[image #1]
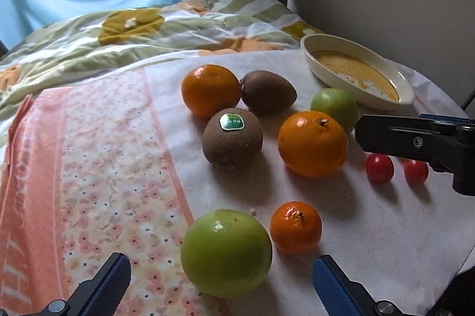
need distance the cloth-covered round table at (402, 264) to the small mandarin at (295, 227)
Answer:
Approximately 11.8 cm.
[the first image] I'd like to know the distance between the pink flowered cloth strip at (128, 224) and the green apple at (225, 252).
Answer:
I'd say 8.8 cm.
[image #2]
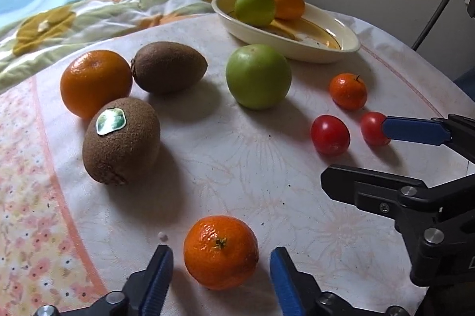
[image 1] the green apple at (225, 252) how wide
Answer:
About 5.2 cm.
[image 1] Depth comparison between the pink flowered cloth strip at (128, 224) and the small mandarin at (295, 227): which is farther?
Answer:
It would be the pink flowered cloth strip.
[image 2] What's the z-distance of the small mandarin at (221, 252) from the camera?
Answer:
The camera is 10.2 cm from the small mandarin at (221, 252).
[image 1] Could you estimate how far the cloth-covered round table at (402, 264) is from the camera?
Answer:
That's 16.2 cm.
